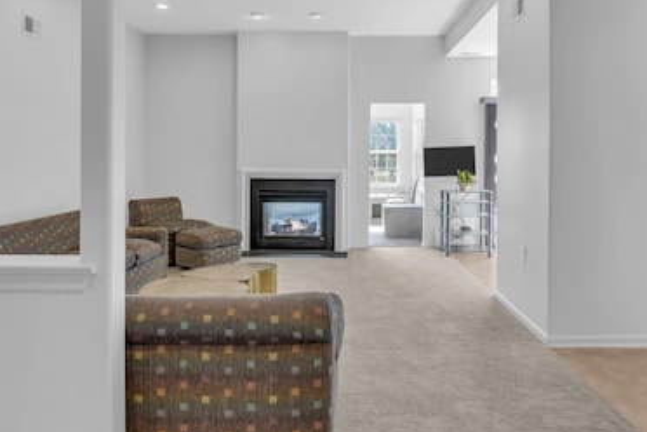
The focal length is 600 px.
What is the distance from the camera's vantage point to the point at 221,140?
7.39 m

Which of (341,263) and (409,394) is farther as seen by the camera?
(341,263)

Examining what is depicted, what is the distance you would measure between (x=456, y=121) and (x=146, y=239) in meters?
4.20

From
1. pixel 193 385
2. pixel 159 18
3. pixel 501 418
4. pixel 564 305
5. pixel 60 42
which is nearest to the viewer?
pixel 193 385

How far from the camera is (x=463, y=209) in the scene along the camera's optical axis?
754cm

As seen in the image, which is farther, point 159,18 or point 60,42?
point 159,18

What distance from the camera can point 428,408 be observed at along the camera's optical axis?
2838 mm

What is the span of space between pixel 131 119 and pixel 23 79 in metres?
2.26

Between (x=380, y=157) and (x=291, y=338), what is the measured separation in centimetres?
844

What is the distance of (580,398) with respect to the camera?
2.91 meters

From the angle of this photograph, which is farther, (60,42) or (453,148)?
(453,148)

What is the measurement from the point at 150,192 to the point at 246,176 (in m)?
1.22

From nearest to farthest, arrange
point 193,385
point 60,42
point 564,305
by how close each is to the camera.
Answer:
point 193,385
point 564,305
point 60,42

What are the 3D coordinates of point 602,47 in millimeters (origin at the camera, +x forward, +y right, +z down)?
(3485, 1687, -1013)

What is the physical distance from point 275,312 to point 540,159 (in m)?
2.42

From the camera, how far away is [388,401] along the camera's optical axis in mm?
2933

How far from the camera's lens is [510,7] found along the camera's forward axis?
4329 mm

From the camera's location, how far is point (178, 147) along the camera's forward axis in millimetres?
7387

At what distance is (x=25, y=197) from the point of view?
185 inches

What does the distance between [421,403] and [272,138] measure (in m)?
4.75

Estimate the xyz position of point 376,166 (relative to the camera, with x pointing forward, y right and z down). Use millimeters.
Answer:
(10279, 921, -867)

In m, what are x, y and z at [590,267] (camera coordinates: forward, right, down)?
(3.60, 1.61, 0.30)

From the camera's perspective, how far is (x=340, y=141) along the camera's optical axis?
7144 millimetres
